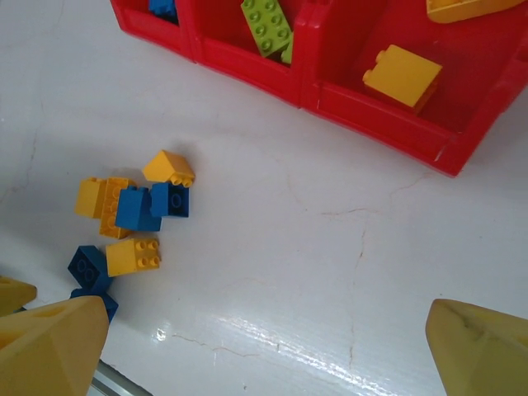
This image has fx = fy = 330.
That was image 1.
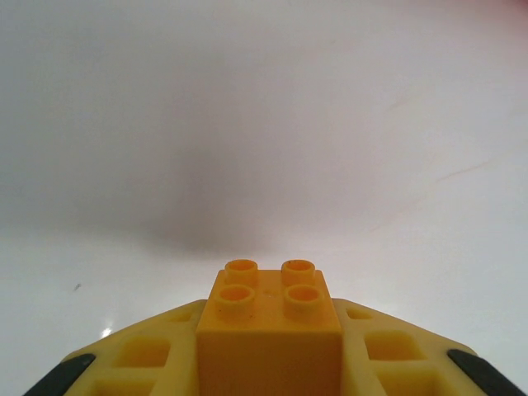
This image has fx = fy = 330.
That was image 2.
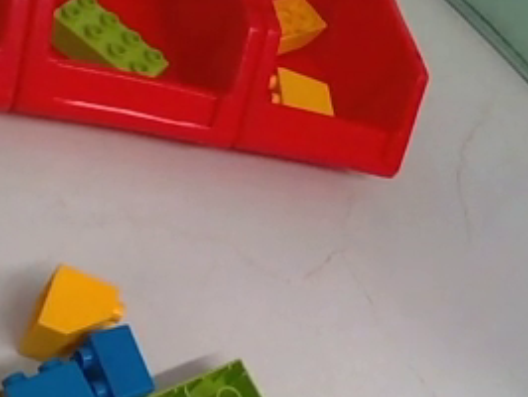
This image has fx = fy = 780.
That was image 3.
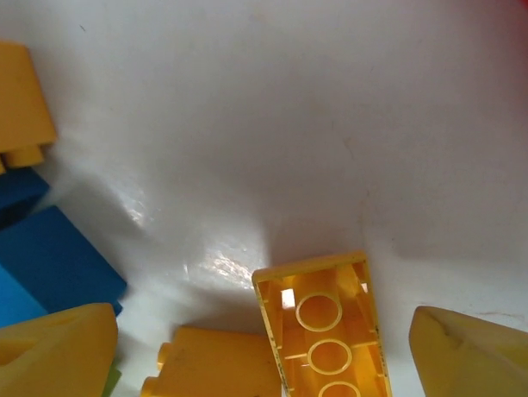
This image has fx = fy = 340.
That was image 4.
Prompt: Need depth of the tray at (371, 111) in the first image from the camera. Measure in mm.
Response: 216 mm

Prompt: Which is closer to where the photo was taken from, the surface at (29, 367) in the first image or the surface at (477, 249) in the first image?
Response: the surface at (29, 367) in the first image

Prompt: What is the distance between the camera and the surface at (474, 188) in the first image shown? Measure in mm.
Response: 223 mm

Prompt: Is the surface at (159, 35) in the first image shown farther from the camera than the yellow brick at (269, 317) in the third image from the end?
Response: yes

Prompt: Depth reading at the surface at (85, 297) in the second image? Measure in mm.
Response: 141 mm

